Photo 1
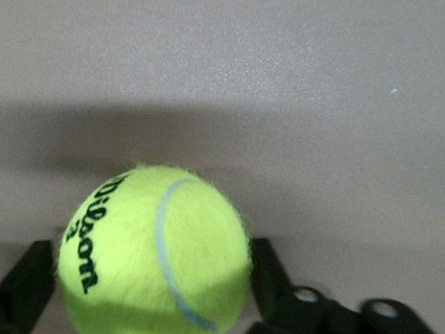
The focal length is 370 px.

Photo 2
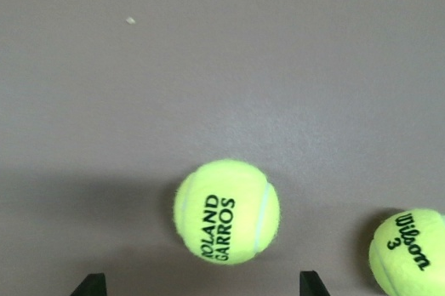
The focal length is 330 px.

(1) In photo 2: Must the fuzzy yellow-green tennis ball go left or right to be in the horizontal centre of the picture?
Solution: Left.
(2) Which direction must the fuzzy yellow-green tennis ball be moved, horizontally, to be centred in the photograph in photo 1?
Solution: Right.
